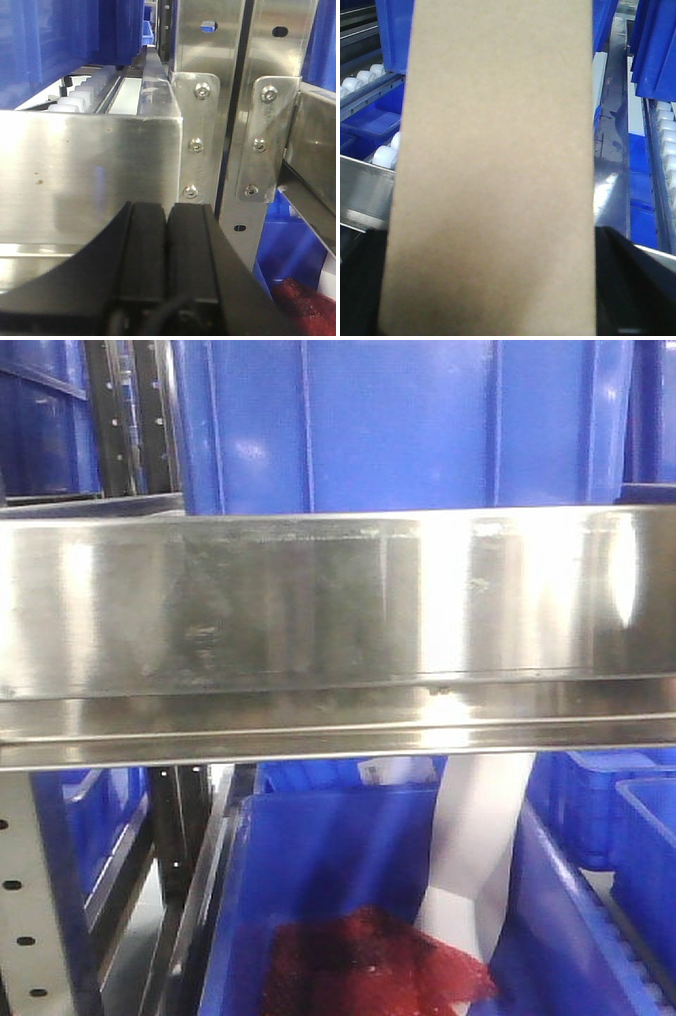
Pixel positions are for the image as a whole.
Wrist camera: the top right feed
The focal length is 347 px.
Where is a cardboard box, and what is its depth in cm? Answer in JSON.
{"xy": [491, 161], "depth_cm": 8.6}
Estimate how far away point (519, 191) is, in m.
0.085
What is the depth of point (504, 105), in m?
0.088
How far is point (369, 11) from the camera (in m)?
0.891
